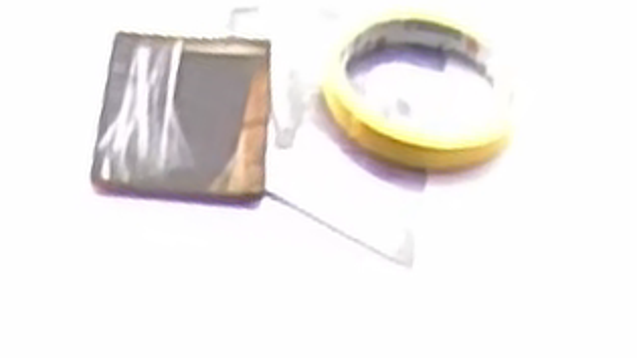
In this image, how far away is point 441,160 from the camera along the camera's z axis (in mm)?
629

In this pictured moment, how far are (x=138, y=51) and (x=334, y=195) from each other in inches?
4.67

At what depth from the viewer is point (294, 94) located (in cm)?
64.7

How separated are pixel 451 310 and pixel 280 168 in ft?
0.325

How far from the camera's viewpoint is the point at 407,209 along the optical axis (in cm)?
61.2

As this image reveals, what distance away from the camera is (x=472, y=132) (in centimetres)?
65.2

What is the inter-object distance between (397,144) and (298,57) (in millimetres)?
72

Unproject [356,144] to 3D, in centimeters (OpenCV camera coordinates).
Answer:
(1.7, -1.5, 62.9)

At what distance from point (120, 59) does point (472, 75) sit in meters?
0.168

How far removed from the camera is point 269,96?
0.644m

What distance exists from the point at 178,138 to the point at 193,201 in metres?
0.032

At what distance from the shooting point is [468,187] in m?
0.624

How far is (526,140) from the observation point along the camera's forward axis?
65.3 cm

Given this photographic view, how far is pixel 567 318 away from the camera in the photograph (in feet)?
1.884

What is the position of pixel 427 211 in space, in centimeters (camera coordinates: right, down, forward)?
(4.7, 1.4, 61.3)

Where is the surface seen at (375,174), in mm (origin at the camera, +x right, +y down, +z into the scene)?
(25, -2, 624)

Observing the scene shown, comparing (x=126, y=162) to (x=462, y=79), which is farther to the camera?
(x=462, y=79)

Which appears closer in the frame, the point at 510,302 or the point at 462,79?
the point at 510,302

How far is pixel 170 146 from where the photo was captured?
612 mm

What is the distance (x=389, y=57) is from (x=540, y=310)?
0.163 metres
